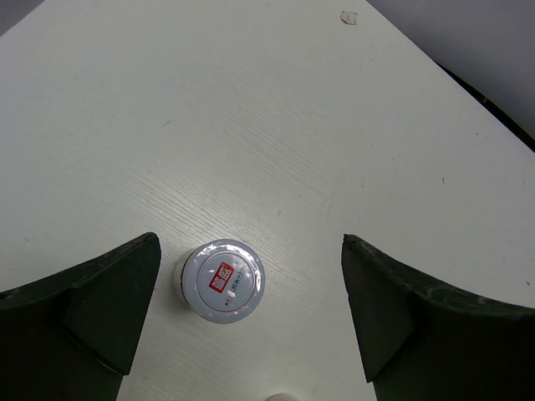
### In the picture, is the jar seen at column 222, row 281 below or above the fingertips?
Below

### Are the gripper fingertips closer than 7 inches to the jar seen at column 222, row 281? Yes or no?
Yes

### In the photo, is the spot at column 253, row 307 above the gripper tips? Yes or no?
No

